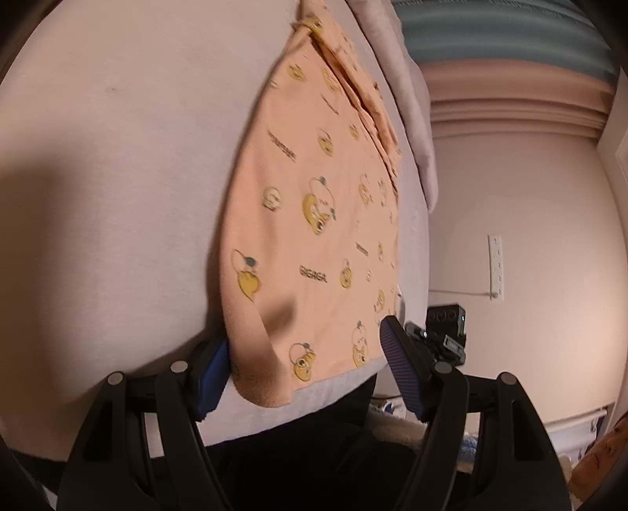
spatial distance the socket strip at (495,267) to the surface at (198,160) (cm):
171.6
spatial distance the surface at (357,328) to the small peach garment at (314,220) (cm):
13.5
spatial distance the surface at (402,385) to the surface at (399,353) (cm):
1.4
spatial distance the surface at (296,305) to the surface at (250,293) (cm):
4.5
the surface at (296,305) depth estimate (cm):
16.0
